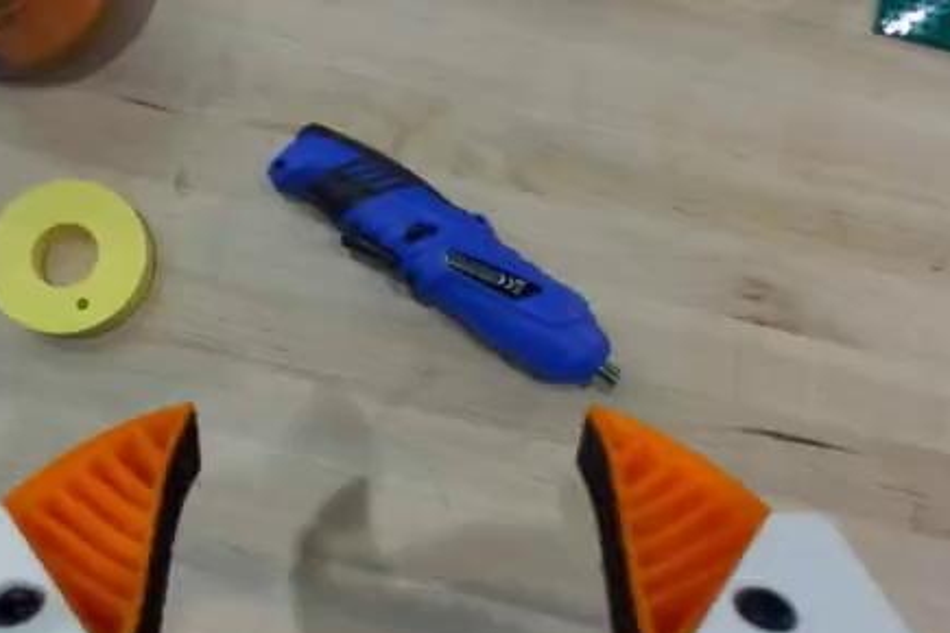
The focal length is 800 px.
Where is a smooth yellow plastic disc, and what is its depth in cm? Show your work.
Location: (75, 308)
Edges: (32, 190), (102, 328)
Span in pixels = √((102 − 32)² + (328 − 190)²) = 155 px
Actual span ≈ 9.0 cm
Distance = focal length × actual span ÷ span in pixels = 800 × 9.0 ÷ 155 = 46.5 cm
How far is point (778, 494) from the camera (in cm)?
43.2
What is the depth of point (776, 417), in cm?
43.9
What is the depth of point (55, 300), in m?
0.434
